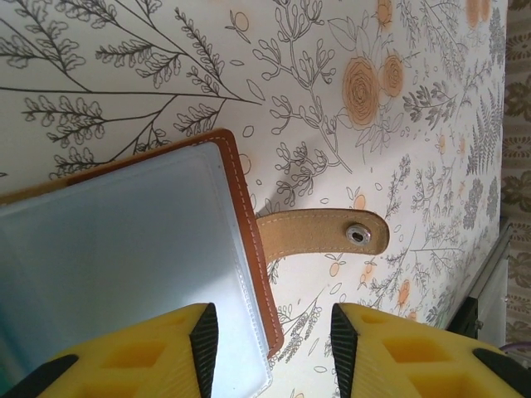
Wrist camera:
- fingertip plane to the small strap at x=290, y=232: 5 cm
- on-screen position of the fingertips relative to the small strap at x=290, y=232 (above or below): below
